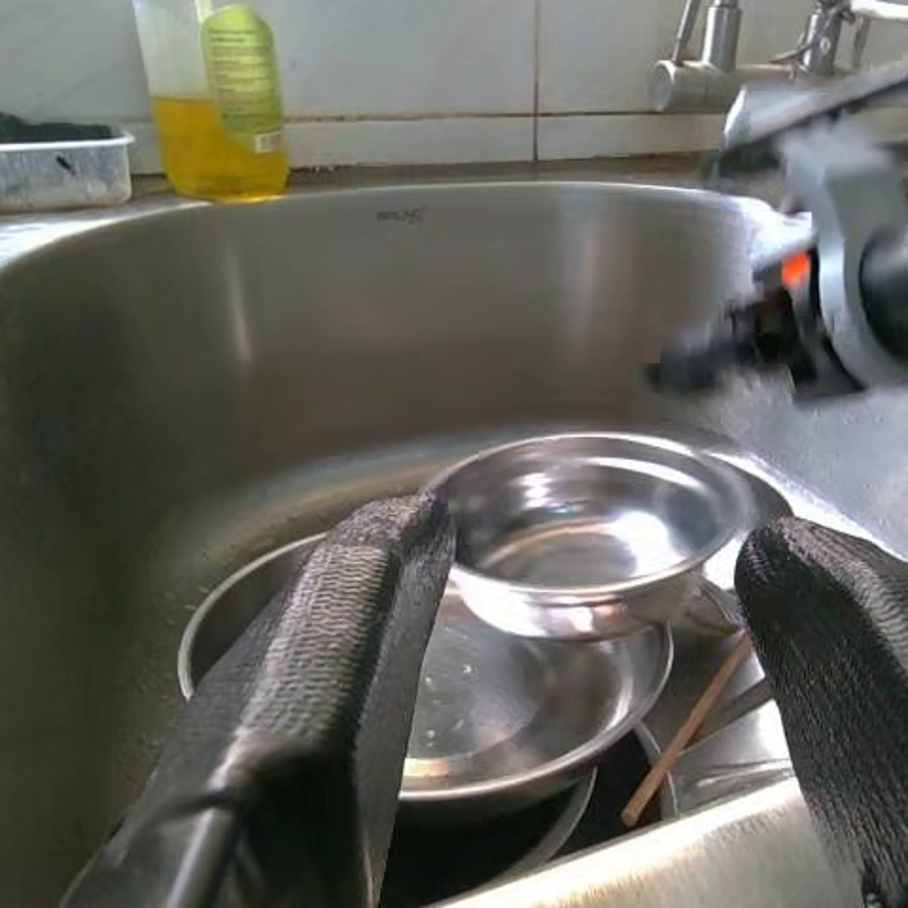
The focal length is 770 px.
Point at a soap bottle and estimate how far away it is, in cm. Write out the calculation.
Location: (209, 48)
Edges: (154, 106), (279, 86)
Span in pixels = √((279 - 154)² + (106 - 86)²) = 127 px
True span ≈ 7.0 cm
Depth = focal length × true span / span in pixels = 770 × 7.0 / 127 = 42.4 cm
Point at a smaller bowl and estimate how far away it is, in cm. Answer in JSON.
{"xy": [587, 530], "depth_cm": 39.0}
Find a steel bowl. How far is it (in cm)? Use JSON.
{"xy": [515, 714], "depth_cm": 35.4}
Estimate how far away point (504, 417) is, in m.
0.576
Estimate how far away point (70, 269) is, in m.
0.369
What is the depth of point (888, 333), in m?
0.248
